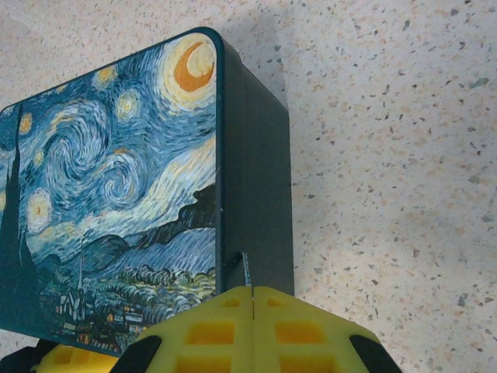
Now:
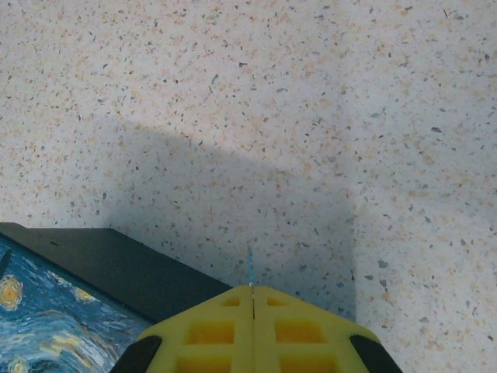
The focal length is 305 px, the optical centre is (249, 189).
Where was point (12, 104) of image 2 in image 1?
[44, 56]
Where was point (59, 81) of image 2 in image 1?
[70, 28]
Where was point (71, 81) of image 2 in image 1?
[77, 25]
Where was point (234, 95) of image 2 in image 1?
out of view
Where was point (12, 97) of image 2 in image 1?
[43, 52]
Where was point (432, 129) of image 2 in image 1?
out of view
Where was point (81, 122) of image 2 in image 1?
[85, 47]
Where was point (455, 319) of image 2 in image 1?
[330, 63]
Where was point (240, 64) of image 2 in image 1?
out of view
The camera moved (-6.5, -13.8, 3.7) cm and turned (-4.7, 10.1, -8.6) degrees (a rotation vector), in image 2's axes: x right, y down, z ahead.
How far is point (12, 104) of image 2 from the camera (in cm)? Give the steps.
Same point in image 1: (44, 56)
Lens distortion: small
Corrected for the turn = (44, 56) rotated by (4.7, -10.1, 8.6) degrees = (-28, -38)
Shift in y = -38 - 104 = -142 px
Pixels from centre = -38 - 189 = -227 px
Depth = (focal length * move down - pixels from centre * move ahead) / shift = (305 * (-13.8) - (-227) * 3.7) / (-142) = (-4209 - (-839.9)) / (-142) = -3369.1 / (-142) = 23.7 cm
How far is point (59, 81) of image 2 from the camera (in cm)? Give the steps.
Same point in image 1: (70, 28)
Lens distortion: small
Corrected for the turn = (70, 28) rotated by (4.7, -10.1, 8.6) degrees = (10, -64)
Shift in y = -64 - 81 = -145 px
Pixels from centre = -64 - 189 = -253 px
Depth = (focal length * move down - pixels from centre * move ahead) / shift = (305 * (-13.8) - (-253) * 3.7) / (-145) = (-4209 - (-936.1)) / (-145) = -3272.9 / (-145) = 22.6 cm
